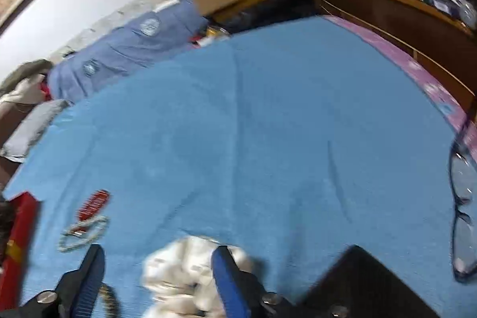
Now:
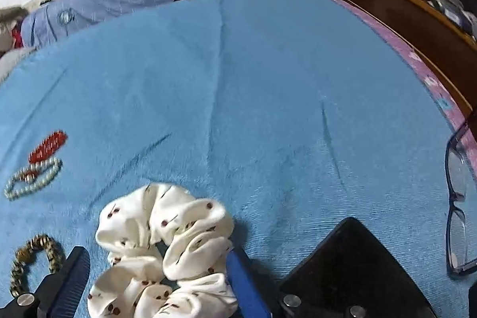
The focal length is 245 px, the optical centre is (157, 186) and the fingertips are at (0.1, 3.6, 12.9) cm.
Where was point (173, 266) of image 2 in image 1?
[204, 300]
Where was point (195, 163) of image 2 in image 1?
[220, 212]
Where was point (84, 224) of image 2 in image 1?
[130, 271]
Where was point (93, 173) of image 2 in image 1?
[136, 228]
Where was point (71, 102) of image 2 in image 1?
[109, 160]
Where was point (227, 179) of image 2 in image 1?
[248, 224]
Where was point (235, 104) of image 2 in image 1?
[253, 151]
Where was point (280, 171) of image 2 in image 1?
[292, 212]
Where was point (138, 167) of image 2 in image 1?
[174, 221]
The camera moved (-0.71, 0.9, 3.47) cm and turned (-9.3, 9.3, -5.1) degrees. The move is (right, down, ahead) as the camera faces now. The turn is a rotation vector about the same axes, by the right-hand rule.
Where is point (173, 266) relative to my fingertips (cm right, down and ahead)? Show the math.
Match in image 1: (204, 300)
Lens distortion: too large to triangulate
Depth by eye ≈ 10.4 cm
Right of the camera = (x - centre x) × depth / focal length = (173 - 157) × 10.4 / 245 = 0.7 cm
Down from the camera = (y - centre y) × depth / focal length = (266 - 186) × 10.4 / 245 = 3.4 cm
Offset = (right, down, depth) - fingertips = (0.7, 3.4, 10.4) - (0.1, 3.6, 12.9) = (0.6, -0.2, -2.5) cm
Would the fingertips close on that exact spot? yes
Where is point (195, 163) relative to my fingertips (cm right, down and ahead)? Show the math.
Match in image 1: (220, 212)
Lens distortion: too large to triangulate
Depth by eye ≈ 17.4 cm
Right of the camera = (x - centre x) × depth / focal length = (195 - 157) × 17.4 / 245 = 2.7 cm
Down from the camera = (y - centre y) × depth / focal length = (163 - 186) × 17.4 / 245 = -1.6 cm
Offset = (right, down, depth) - fingertips = (2.7, -1.6, 17.4) - (0.1, 3.6, 12.9) = (2.6, -5.2, 4.5) cm
Would the fingertips close on that exact spot? no
